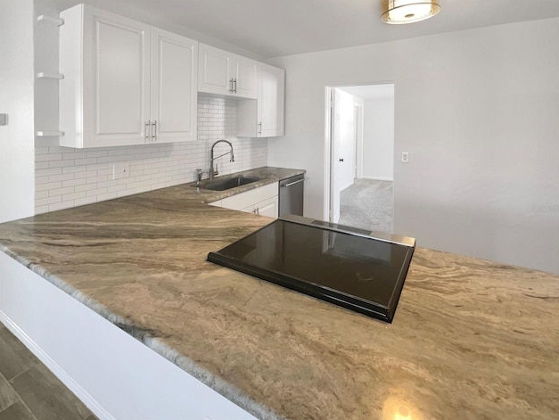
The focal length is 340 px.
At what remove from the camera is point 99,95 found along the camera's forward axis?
2112 mm

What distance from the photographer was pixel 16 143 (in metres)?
2.26

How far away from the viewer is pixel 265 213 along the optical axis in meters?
3.51

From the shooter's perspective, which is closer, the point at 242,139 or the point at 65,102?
the point at 65,102

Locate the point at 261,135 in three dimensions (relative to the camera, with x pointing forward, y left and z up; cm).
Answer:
(387, 21, 86)

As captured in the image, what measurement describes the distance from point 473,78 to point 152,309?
340cm

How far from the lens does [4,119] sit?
2330mm

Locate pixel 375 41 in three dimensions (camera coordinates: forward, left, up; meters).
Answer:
(3.48, -0.99, 1.74)

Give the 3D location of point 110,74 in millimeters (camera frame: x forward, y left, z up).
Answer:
(2152, 1081, 864)

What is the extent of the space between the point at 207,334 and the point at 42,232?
140 cm

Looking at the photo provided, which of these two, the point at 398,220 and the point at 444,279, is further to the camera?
the point at 398,220

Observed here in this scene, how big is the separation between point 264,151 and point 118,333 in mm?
3350

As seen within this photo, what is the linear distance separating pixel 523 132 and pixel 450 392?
3.09 metres

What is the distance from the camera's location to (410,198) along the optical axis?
11.8ft

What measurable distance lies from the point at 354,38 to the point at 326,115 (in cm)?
91

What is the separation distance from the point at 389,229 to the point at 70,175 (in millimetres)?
4104

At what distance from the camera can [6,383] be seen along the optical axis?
6.29 feet

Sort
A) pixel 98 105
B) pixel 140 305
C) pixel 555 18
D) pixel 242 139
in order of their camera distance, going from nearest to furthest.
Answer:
pixel 140 305 → pixel 98 105 → pixel 555 18 → pixel 242 139

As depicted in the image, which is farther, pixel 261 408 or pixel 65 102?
pixel 65 102

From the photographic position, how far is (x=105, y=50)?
2.11 m

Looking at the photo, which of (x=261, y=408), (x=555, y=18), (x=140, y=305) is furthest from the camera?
(x=555, y=18)

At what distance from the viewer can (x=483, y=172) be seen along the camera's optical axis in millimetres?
3192

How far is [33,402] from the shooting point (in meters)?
1.80
